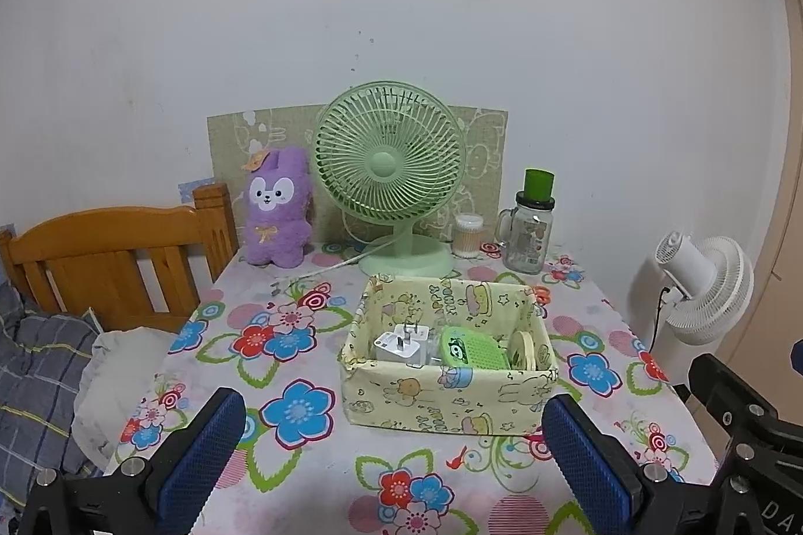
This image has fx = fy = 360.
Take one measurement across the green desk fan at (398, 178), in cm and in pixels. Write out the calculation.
Actual span: about 21.2 cm
Endpoints: (316, 176), (461, 180)
Span in the image = sqrt((461 - 316)^2 + (180 - 176)^2) = 145 px
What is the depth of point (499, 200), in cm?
71.3
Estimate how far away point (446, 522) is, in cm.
26.3
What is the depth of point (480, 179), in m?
0.689
